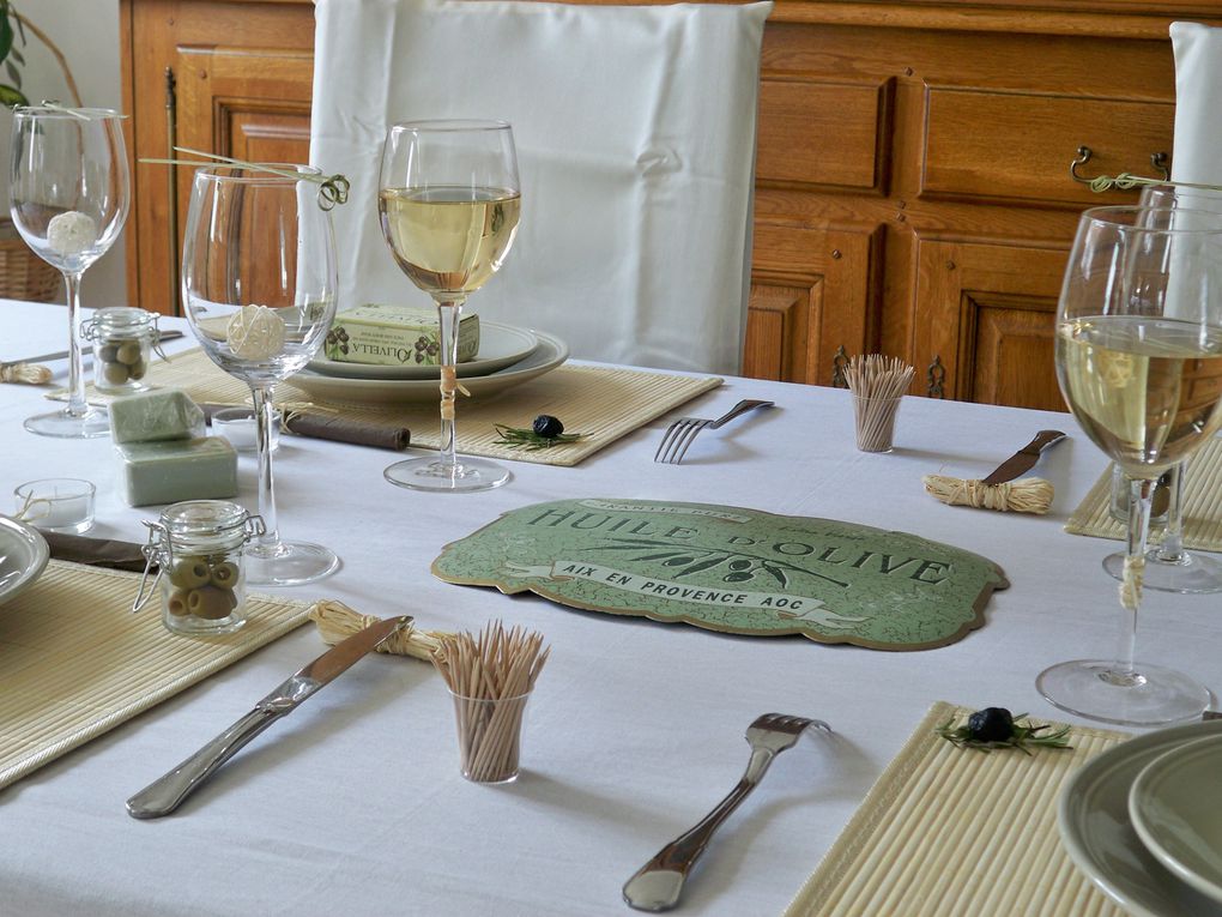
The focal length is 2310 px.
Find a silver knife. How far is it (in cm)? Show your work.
Location: (256, 721)
Opposite edges: (132, 815), (409, 615)
Span in the image = √((409 − 132)² + (815 − 615)²) = 342 px
True span ≈ 15.3 cm
Depth = focal length × true span / span in the image = 2310 × 15.3 / 342 = 103.3 cm
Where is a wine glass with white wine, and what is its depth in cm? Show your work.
Location: (447, 253)
Opposite edges: (447, 492), (451, 121)
Span in the image = √((451 − 447)² + (492 − 121)²) = 371 px
True span ≈ 21.8 cm
Depth = focal length × true span / span in the image = 2310 × 21.8 / 371 = 135.7 cm
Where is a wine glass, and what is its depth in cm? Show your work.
Location: (262, 312)
Opposite edges: (248, 169), (285, 584)
Span in the image = √((285 − 248)² + (584 − 169)²) = 417 px
True span ≈ 21.4 cm
Depth = focal length × true span / span in the image = 2310 × 21.4 / 417 = 118.5 cm
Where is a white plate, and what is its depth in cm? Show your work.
Location: (429, 387)
Opposite edges: (292, 382), (566, 359)
Span in the image = √((566 − 292)² + (382 − 359)²) = 275 px
True span ≈ 17.7 cm
Depth = focal length × true span / span in the image = 2310 × 17.7 / 275 = 148.7 cm
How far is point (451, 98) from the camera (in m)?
1.93
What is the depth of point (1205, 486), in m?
1.36
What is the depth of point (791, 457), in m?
1.42
